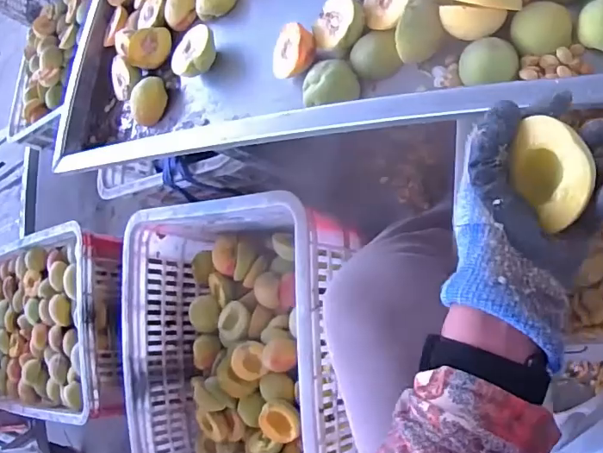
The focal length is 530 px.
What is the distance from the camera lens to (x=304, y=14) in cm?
58.0

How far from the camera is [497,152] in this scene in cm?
28.6

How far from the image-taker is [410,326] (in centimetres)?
39.8

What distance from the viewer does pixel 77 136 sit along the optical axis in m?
0.760

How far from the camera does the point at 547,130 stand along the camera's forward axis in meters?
0.274

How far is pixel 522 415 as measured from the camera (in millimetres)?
250

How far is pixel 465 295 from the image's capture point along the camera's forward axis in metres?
0.265

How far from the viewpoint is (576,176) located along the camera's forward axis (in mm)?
260
